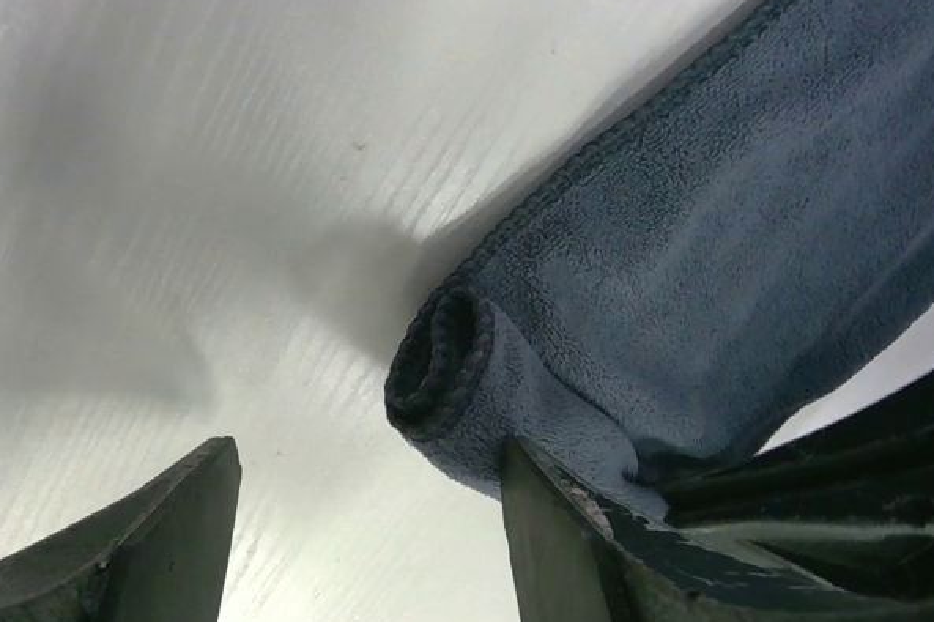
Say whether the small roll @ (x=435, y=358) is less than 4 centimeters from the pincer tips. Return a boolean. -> True
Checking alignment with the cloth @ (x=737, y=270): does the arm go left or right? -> right
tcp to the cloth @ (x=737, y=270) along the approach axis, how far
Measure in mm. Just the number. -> 66
